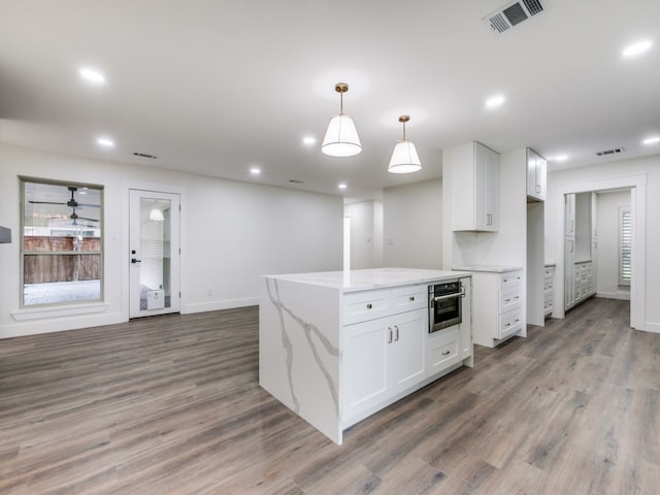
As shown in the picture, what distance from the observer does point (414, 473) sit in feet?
5.43

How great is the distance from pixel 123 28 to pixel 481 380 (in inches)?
147

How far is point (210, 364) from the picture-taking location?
124 inches

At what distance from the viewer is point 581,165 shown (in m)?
4.99

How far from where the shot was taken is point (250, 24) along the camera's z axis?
187cm

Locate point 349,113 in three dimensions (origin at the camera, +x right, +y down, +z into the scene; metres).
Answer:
(0.19, -1.33, 3.11)

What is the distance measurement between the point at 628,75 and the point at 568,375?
100 inches

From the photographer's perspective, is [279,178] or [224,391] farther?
[279,178]

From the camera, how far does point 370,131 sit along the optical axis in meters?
3.57

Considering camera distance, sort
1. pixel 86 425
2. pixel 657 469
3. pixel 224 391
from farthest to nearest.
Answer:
1. pixel 224 391
2. pixel 86 425
3. pixel 657 469

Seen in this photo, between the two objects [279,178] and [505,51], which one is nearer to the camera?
[505,51]

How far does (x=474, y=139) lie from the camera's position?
386 cm

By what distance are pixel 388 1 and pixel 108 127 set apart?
3.27 meters

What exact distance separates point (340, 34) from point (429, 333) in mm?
2238

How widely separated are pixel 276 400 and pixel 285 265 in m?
4.55

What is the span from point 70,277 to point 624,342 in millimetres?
7605

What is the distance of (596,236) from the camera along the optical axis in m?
7.20

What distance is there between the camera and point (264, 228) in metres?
6.55

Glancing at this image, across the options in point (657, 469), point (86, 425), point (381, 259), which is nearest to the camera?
point (657, 469)

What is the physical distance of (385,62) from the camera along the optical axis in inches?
88.0

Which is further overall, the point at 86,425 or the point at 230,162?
the point at 230,162

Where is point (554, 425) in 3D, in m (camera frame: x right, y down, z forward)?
(1.50, 1.19, 2.09)

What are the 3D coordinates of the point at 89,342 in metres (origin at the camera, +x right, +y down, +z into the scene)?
(-2.97, 1.18, 3.86)
